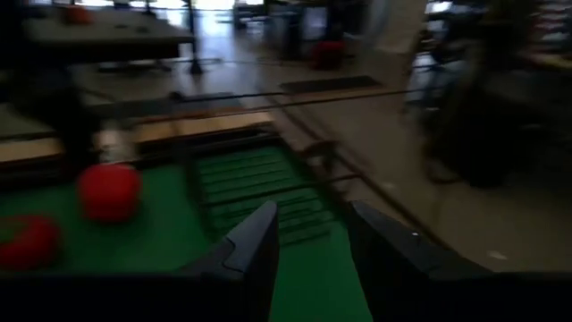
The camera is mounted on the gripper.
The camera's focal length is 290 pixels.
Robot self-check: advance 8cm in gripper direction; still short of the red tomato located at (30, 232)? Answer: yes
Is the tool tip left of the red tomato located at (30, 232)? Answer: no
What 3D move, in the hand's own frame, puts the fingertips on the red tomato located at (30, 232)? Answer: 29.8cm to the left, 13.0cm down, 17.7cm forward
